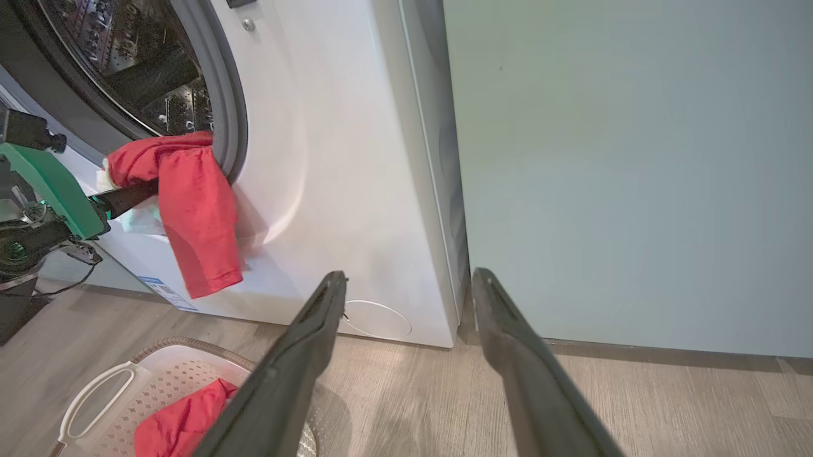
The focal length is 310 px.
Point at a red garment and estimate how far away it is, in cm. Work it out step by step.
Location: (173, 159)
Edges: (154, 137), (210, 294)
Size in the image = sqrt((210 - 154)^2 + (294 - 137)^2) = 167 px
Real size: about 18.2 cm
Distance = focal length * real size / size in the image = 310 * 18.2 / 167 = 33.8 cm
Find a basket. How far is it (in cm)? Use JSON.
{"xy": [176, 367], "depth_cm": 45.1}
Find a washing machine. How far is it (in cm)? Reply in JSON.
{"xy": [312, 78], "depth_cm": 21.4}
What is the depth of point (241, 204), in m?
0.368
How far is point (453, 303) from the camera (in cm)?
41.8
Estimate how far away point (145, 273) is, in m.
0.560
